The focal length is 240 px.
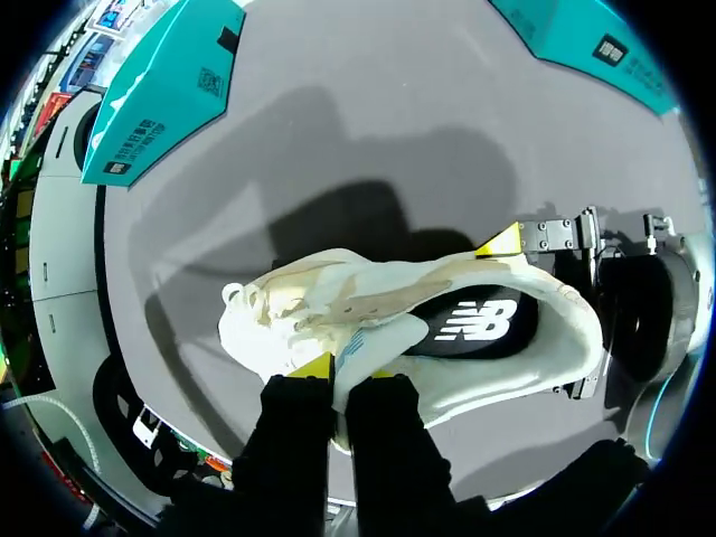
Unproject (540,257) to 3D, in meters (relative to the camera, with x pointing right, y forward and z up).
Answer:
(0.168, 0.157, 0.007)

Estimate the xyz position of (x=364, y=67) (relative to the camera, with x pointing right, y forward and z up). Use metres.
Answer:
(0.016, 0.183, 0.208)

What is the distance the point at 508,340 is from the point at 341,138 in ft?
0.727

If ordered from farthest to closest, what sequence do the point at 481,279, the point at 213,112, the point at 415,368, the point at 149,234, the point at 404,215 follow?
the point at 149,234 → the point at 213,112 → the point at 404,215 → the point at 415,368 → the point at 481,279

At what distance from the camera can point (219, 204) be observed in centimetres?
25.1

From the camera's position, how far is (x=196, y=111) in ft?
0.706

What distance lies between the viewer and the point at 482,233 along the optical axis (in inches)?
6.79

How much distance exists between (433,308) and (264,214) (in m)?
0.184

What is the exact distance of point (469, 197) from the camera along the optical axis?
0.567 feet

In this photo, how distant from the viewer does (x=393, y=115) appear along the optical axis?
0.183 metres

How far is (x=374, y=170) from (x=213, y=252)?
0.211 m

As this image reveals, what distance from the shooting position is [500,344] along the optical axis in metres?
0.139

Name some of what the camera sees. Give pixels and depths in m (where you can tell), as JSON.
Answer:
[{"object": "tongue", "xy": [380, 345]}, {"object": "dark insole", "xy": [474, 326], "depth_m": 0.145}]

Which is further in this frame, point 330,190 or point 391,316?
point 330,190

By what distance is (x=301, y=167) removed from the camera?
0.215 metres

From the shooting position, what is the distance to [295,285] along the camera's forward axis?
0.163 m

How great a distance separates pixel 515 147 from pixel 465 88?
0.239ft

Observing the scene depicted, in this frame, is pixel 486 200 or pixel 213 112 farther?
pixel 213 112
